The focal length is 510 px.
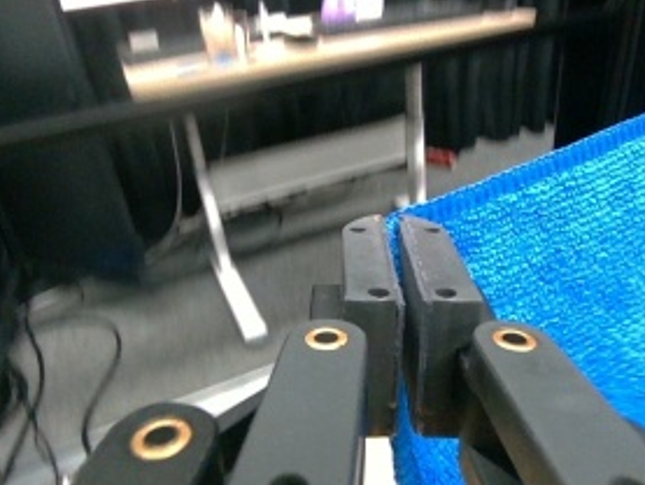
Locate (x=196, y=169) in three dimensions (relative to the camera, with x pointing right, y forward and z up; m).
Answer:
(-0.364, 1.483, 0.214)

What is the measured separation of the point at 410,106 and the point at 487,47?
1.964 feet

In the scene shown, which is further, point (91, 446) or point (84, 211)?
point (84, 211)

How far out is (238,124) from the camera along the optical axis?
187.6 cm

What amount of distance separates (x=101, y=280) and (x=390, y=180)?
1.205m

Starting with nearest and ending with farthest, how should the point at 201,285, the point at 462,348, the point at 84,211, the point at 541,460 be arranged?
the point at 541,460 → the point at 462,348 → the point at 84,211 → the point at 201,285

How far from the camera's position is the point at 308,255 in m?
1.765

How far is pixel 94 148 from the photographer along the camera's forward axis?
127.3 centimetres

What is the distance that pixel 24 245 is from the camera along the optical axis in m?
1.687

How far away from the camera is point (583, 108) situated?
134.3 cm

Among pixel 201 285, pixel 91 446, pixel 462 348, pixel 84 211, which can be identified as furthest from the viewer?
pixel 201 285

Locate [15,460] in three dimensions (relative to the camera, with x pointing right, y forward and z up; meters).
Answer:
(-0.686, 1.159, -0.487)

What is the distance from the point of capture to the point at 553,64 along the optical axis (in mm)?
2386

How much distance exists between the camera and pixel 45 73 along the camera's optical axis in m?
1.247

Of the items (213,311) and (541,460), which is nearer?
(541,460)

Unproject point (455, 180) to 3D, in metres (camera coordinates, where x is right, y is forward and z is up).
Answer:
(0.570, 2.141, 0.265)

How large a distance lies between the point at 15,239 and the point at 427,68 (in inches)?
67.65

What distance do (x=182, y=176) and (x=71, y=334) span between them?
2.149ft

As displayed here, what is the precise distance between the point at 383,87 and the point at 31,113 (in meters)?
1.293

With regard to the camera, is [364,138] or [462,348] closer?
[462,348]

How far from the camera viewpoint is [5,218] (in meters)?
1.649

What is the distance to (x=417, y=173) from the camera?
1.774m

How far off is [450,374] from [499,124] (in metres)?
2.599
